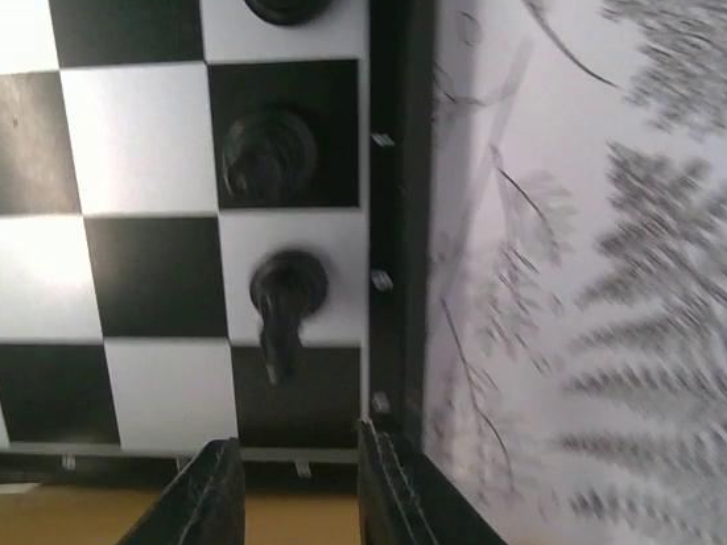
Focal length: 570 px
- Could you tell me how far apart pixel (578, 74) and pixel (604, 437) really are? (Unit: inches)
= 3.8
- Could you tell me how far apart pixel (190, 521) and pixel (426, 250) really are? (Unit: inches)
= 3.2
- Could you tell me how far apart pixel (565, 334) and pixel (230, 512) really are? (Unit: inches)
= 4.0
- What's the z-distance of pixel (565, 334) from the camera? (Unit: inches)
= 6.0
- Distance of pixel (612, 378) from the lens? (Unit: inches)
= 6.2
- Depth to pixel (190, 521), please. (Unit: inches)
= 2.5
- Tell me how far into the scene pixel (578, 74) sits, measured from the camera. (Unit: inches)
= 5.2
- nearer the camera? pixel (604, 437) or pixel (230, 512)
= pixel (230, 512)
